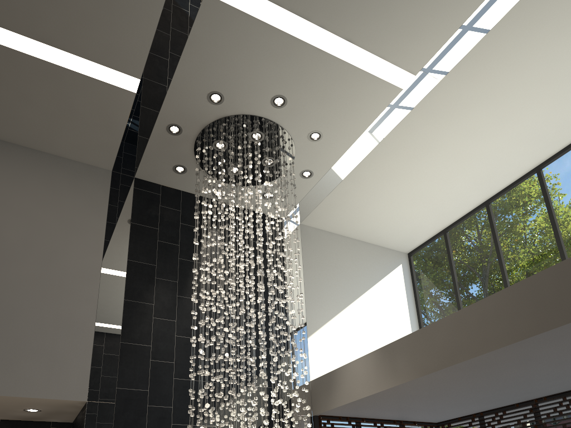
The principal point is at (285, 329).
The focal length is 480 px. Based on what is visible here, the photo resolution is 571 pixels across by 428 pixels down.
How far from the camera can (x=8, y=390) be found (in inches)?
196

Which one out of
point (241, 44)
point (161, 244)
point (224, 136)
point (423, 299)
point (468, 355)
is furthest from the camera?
point (423, 299)

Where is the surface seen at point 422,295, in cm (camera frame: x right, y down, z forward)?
(240, -60, 840)

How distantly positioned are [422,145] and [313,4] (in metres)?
2.44

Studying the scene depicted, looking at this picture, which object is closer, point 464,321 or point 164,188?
point 464,321

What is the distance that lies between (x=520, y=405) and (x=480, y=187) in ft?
10.5

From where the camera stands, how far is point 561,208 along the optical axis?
20.8 ft

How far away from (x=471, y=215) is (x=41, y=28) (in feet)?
20.4

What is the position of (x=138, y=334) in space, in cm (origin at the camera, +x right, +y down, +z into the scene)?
(-179, 6, 585)

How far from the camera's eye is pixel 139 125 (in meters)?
5.72

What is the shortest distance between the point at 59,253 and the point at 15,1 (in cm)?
250

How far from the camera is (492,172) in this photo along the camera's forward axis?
6813 millimetres

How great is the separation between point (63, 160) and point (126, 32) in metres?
2.13

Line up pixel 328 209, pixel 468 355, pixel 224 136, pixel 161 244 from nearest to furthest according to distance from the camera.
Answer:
pixel 468 355, pixel 224 136, pixel 161 244, pixel 328 209

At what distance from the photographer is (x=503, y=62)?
513cm

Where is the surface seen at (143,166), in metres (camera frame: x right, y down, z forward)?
(-1.89, -2.16, 6.40)

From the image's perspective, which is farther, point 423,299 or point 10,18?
point 423,299

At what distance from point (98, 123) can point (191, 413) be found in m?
3.63

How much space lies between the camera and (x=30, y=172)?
19.3ft

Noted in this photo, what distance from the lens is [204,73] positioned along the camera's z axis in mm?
5097

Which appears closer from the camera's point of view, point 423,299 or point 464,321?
point 464,321

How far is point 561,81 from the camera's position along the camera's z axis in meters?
5.40

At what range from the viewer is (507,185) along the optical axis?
7.11 metres
